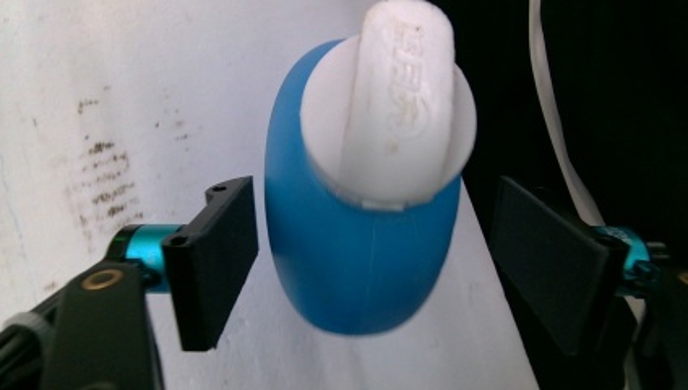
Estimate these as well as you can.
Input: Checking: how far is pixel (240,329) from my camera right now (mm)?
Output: roughly 231 mm
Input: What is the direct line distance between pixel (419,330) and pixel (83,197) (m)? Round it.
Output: roughly 0.24 m
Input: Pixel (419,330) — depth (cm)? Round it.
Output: roughly 24 cm
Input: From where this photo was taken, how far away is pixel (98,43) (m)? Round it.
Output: roughly 0.25 m
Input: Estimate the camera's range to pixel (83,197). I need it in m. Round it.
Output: roughly 0.23 m
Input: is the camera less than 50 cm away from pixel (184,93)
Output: yes
